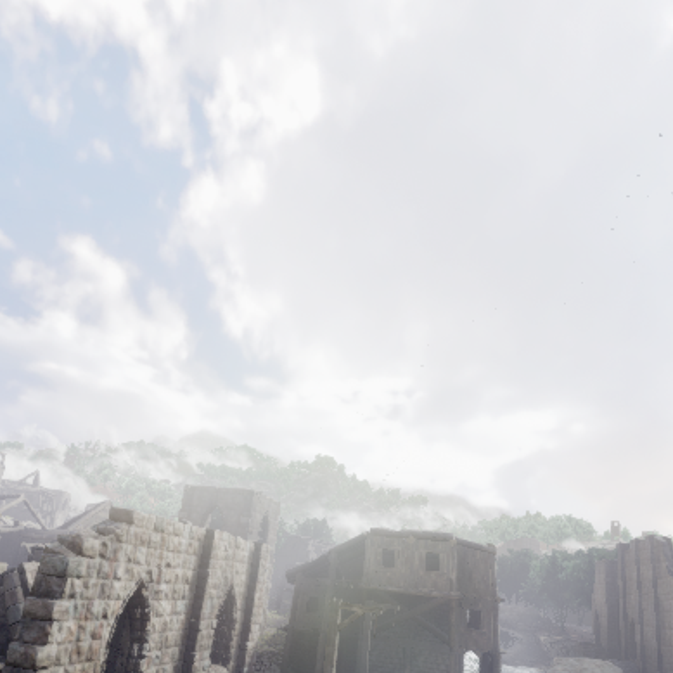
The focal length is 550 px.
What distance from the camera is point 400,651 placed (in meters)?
27.6

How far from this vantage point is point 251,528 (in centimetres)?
4006

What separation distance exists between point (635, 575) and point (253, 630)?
4741 cm

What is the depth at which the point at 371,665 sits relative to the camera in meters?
27.5

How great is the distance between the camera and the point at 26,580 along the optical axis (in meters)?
18.9

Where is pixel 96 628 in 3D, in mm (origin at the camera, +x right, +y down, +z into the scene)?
(-5924, 7291, 12556)

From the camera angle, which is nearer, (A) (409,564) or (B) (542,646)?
(A) (409,564)

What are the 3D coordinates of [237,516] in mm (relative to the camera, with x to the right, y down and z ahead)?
(-7511, 14064, 40164)

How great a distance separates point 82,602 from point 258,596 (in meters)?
11.5

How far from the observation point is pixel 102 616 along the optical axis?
1284 cm

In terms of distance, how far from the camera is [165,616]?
1568 cm

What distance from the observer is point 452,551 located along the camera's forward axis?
91.4 ft

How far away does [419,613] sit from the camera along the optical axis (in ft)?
89.4

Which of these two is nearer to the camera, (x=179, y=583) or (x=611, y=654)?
(x=179, y=583)

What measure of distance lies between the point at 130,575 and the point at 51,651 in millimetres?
3140

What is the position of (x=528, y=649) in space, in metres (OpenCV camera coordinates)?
(25.08, 41.51, 66.85)

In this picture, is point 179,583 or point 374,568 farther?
point 374,568

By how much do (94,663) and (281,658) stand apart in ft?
79.6

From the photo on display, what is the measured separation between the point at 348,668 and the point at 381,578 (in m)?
9.00

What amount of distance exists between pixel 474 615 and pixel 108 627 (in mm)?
30220

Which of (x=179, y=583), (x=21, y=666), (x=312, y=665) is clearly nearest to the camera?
(x=21, y=666)

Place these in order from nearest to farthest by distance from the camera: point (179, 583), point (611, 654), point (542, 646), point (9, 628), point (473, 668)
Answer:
1. point (179, 583)
2. point (9, 628)
3. point (473, 668)
4. point (611, 654)
5. point (542, 646)

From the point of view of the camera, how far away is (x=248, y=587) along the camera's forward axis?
22023mm
